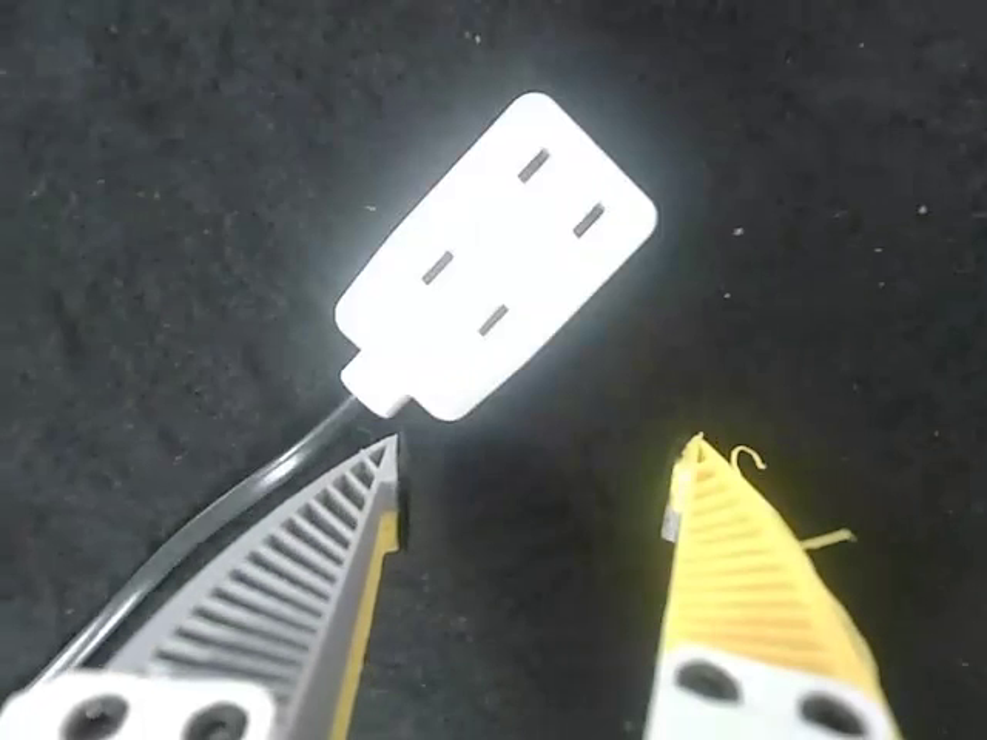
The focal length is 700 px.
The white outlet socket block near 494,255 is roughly 3 cm across.
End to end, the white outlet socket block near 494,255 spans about 6 cm.
